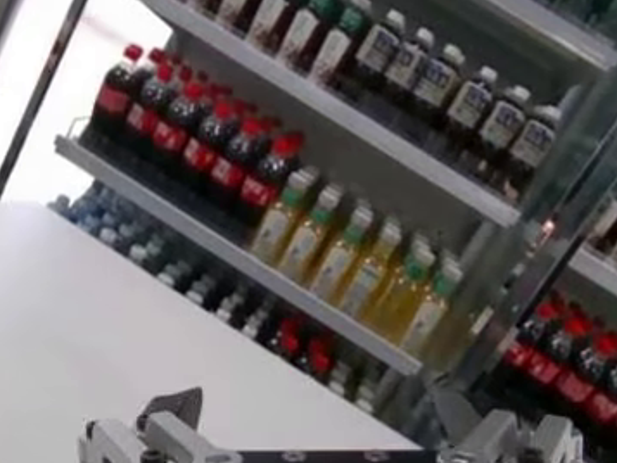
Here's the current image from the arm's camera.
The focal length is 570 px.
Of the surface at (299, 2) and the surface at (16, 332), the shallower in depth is the surface at (16, 332).
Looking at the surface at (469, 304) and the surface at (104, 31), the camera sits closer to the surface at (469, 304).
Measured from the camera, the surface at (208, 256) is 1.387 metres away.
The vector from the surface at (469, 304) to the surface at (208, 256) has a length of 0.630 metres.
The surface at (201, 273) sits 1.354 metres from the camera.
